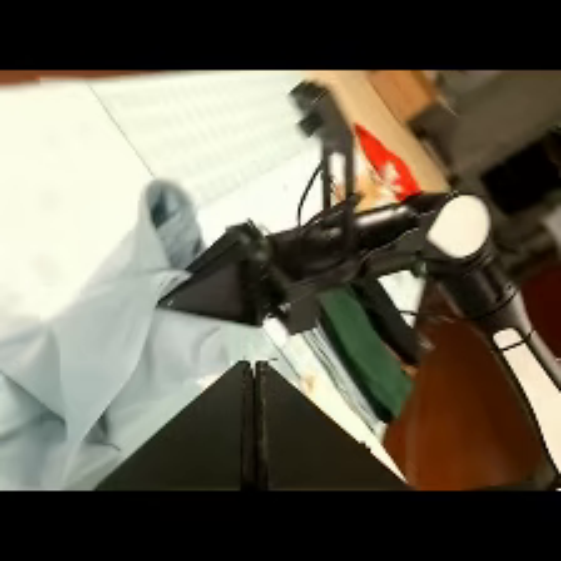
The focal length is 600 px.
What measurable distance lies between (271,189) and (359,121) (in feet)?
3.37

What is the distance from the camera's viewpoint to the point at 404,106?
8.955 feet

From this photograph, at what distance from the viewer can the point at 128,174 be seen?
0.93 metres

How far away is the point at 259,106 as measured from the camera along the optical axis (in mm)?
1491

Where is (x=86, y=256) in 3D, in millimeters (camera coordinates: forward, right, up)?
(767, -222, 43)

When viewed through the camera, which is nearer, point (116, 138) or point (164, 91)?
point (116, 138)

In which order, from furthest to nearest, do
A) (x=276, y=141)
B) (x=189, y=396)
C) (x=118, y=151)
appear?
1. (x=276, y=141)
2. (x=118, y=151)
3. (x=189, y=396)

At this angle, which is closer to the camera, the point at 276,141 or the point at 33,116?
the point at 33,116

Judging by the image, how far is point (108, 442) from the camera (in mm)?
647

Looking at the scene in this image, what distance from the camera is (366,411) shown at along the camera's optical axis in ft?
3.64

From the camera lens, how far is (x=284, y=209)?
4.288ft

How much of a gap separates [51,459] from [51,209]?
32.5 cm

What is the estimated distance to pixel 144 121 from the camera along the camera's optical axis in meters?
1.04

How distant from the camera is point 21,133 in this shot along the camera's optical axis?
2.569 feet

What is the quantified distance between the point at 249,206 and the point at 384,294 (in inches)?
15.16

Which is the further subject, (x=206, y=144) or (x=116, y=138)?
(x=206, y=144)

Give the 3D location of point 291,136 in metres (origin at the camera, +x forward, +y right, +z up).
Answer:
(1.563, 0.080, 0.400)

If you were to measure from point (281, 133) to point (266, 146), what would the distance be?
0.430 feet

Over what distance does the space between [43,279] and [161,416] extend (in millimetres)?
215

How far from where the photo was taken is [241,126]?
1347 millimetres

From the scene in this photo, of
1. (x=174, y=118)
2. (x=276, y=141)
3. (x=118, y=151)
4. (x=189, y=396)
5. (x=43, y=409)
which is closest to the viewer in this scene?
(x=43, y=409)

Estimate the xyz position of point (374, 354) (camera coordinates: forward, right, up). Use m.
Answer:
(1.173, 0.221, -0.125)

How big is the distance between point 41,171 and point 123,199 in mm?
138
